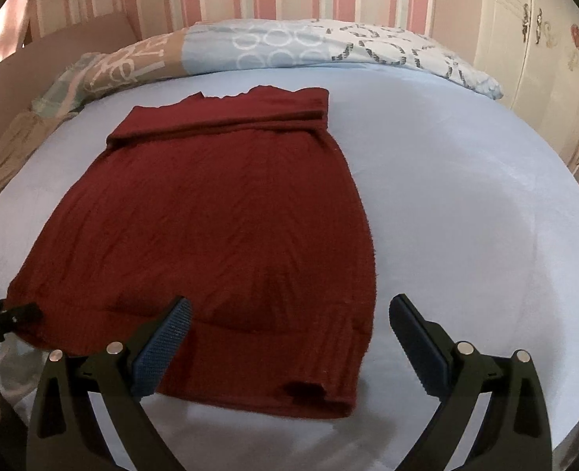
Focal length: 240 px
Q1. Checking: how far is the spot at pixel x=338, y=160 from my camera right now?
1: 0.276 m
2: 1.093 m
3: 0.549 m
A1. 1

Q2. is the spot at pixel x=216, y=410 nearer to camera compared to the spot at pixel x=226, y=173
1: Yes
2: No
A2. 1

Q3. What's the camera's distance to the spot at pixel x=450, y=144?
1: 0.748 m
2: 0.344 m
3: 1.626 m
4: 3.533 m
A3. 2

Q4. Depth to the spot at pixel x=166, y=76, please.
1: 0.139 m
2: 0.668 m
3: 1.467 m
4: 0.304 m
A4. 2

Q5. Let me know whether the spot at pixel x=287, y=411 is farther from the camera than 0.3 m.
1: No
2: Yes
A5. 1

